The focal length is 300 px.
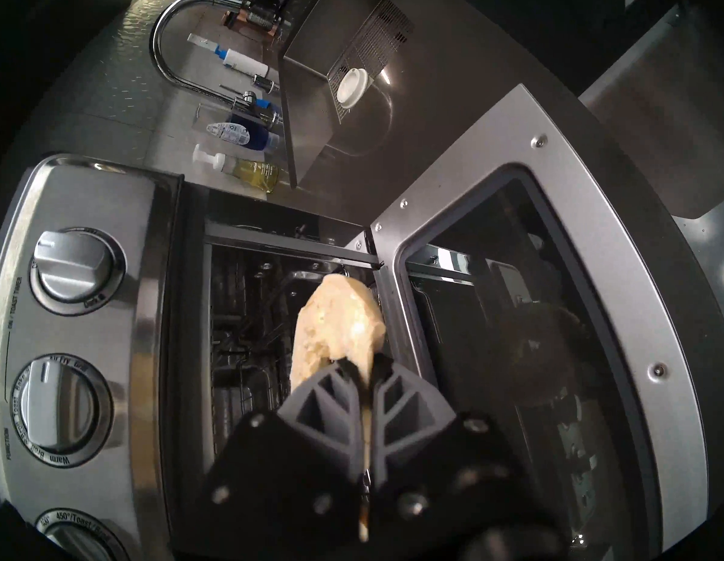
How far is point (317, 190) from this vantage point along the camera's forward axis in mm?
556

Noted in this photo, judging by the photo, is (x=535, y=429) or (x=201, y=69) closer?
(x=535, y=429)

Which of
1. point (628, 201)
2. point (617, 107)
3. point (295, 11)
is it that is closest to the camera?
point (628, 201)

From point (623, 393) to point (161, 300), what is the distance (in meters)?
0.251

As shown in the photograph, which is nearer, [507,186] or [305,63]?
[507,186]

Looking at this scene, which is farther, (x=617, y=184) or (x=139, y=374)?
(x=617, y=184)

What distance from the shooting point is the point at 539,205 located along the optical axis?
0.177m

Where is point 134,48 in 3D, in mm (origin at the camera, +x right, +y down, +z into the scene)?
(-686, -698, 684)

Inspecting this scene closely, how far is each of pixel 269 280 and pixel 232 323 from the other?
0.119m

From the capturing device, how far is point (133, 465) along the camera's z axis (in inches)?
4.30

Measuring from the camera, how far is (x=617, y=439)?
0.529 ft

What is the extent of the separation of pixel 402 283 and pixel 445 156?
0.379ft

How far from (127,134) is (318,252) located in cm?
70.0

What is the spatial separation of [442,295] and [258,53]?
1272 millimetres

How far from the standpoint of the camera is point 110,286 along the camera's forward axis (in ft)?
0.440

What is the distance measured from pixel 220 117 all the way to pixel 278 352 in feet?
2.072

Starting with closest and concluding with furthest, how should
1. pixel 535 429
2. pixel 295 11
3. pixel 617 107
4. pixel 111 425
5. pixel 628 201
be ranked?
1. pixel 111 425
2. pixel 628 201
3. pixel 535 429
4. pixel 617 107
5. pixel 295 11

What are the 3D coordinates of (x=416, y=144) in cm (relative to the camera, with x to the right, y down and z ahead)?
(7.0, -17.2, 36.4)

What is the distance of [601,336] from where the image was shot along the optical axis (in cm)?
14.1

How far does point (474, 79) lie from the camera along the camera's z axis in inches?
12.05

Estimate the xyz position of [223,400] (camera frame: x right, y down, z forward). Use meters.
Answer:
(-0.208, 0.180, 0.421)

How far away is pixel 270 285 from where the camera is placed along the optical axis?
0.277 metres

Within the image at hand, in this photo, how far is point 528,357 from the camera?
9.06 inches
